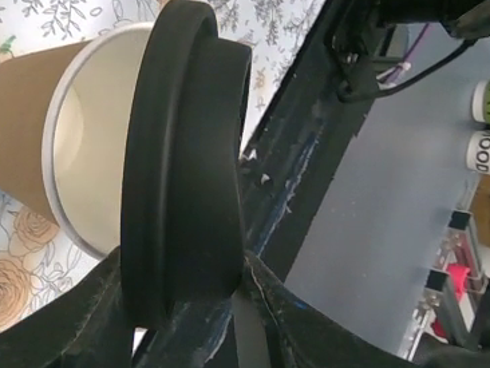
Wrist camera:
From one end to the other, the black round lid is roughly 2.8 inches.
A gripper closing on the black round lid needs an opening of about 0.9 inches.
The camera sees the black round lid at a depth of 4.4 inches.
